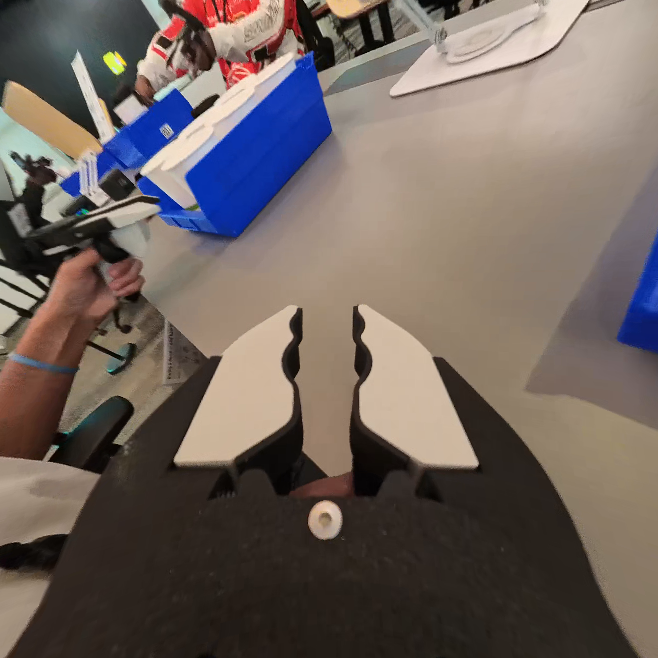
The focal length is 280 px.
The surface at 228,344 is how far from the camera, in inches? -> 11 in
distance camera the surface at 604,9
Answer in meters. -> 0.31 m
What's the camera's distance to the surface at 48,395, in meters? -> 0.38 m
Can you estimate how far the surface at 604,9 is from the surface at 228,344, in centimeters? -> 56 cm
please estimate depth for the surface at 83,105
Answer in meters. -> 2.81 m
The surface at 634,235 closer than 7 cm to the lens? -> no
